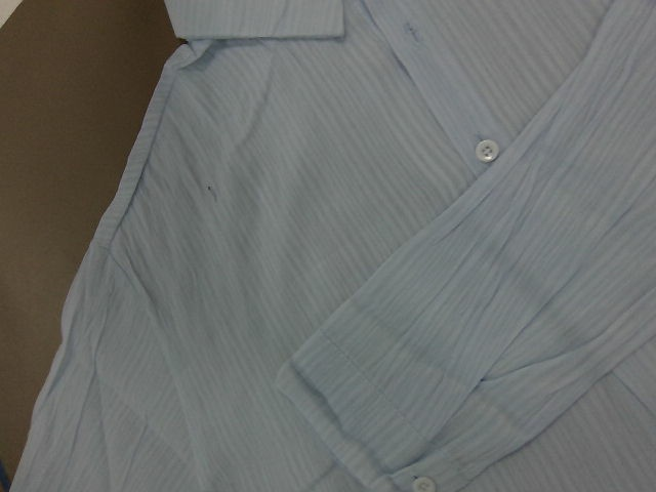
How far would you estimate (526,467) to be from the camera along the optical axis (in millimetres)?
249

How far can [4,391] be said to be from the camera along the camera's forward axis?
376 millimetres

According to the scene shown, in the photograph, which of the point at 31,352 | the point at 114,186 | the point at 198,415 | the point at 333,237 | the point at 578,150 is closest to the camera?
the point at 578,150

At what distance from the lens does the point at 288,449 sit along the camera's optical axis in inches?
11.53

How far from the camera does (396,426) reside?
0.268 m

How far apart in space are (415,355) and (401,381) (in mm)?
17

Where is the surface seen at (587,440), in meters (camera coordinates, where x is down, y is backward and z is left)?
(0.100, -0.241, -0.132)

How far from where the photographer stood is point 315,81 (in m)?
0.298

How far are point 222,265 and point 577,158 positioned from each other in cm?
22.0

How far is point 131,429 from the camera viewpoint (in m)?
0.336

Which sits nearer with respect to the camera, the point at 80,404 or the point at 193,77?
the point at 193,77

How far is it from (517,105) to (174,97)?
224mm

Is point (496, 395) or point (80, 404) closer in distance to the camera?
point (496, 395)

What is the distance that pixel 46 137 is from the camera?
36.8 centimetres

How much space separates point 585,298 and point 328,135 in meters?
0.171

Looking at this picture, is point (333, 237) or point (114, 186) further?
point (114, 186)

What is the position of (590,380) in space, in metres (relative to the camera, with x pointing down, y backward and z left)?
(0.069, -0.241, -0.133)

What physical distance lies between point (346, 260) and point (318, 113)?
0.094m

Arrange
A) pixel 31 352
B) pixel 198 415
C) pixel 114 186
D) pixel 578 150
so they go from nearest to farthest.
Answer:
pixel 578 150 → pixel 198 415 → pixel 114 186 → pixel 31 352

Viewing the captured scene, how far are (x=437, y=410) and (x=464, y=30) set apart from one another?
8.46 inches

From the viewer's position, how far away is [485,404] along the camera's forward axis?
256 mm

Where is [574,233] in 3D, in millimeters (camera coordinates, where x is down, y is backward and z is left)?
(-6, -246, -127)

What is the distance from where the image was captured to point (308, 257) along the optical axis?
297 mm
